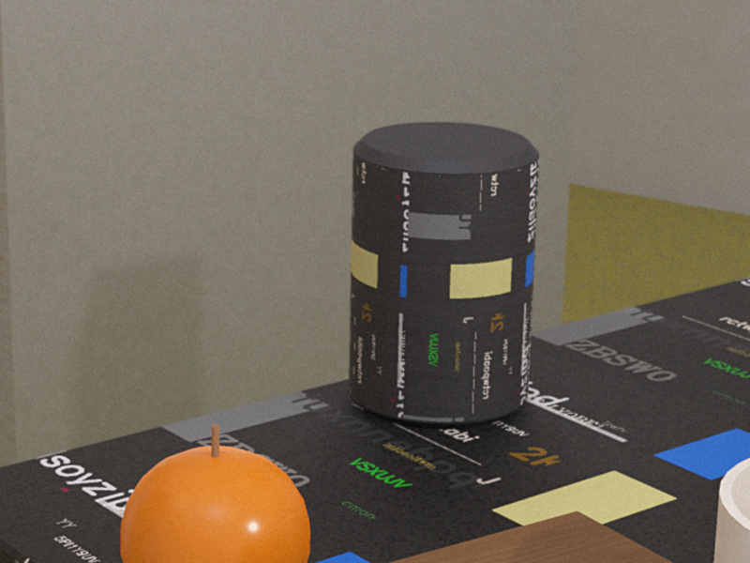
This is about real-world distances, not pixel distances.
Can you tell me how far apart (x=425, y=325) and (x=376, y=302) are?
2.2 centimetres

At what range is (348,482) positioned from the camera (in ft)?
2.467

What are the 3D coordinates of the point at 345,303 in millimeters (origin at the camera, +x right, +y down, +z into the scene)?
(-23, 17, 1605)

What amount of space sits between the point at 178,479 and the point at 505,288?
0.698 ft

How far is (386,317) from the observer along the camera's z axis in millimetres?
794

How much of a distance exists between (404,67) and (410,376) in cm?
81.3

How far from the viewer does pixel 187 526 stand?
0.610 metres

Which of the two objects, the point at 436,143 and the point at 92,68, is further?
the point at 92,68

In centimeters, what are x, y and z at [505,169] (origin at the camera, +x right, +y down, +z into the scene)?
(5.0, -4.3, 77.6)

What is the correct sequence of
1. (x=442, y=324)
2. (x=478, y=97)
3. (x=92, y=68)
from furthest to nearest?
1. (x=478, y=97)
2. (x=92, y=68)
3. (x=442, y=324)

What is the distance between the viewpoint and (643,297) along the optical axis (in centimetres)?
297.9

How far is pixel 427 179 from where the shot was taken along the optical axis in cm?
77.1

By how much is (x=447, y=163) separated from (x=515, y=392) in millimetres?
102

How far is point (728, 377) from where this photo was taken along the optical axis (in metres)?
0.869

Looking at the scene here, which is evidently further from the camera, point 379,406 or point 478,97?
point 478,97

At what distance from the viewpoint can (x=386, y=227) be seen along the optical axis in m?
0.784

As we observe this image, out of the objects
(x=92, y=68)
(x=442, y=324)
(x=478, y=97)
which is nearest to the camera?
(x=442, y=324)

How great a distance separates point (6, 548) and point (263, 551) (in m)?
0.123

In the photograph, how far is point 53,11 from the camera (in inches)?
54.12

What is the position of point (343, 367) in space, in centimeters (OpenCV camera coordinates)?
(-2.5, 6.9, 162.0)

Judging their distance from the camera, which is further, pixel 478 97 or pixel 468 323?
pixel 478 97

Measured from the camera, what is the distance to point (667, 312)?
3.126ft
